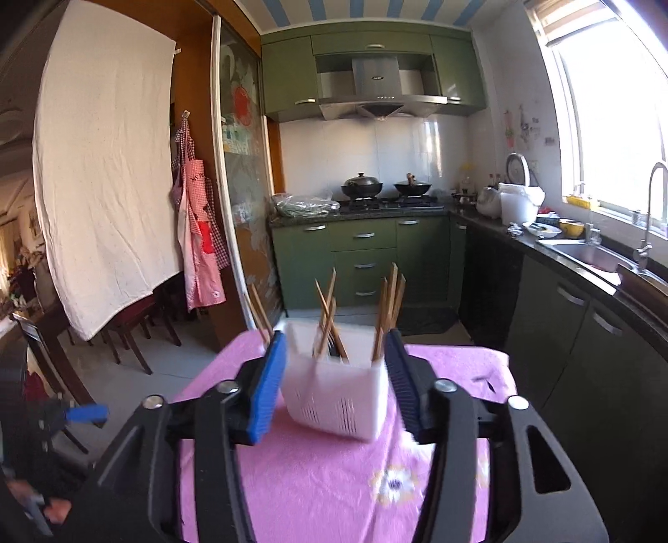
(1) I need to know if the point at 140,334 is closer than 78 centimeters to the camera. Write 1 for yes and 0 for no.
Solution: 0
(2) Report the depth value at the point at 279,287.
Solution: 202 centimeters
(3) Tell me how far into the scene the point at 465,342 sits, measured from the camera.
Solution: 148 centimeters
